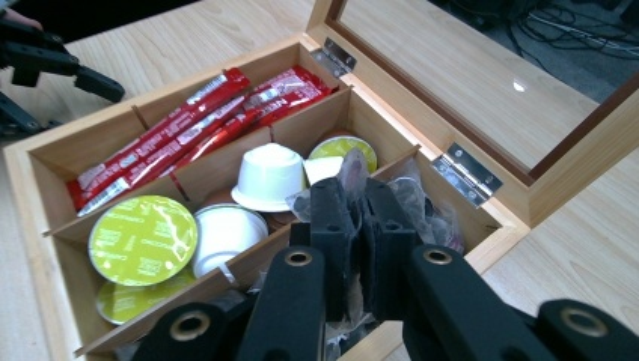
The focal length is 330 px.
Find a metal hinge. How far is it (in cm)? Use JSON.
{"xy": [469, 176], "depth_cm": 19.9}
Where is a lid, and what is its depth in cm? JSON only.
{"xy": [487, 106], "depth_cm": 20.7}
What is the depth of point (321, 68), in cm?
26.1
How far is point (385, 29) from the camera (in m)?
0.245
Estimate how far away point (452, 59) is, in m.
0.233
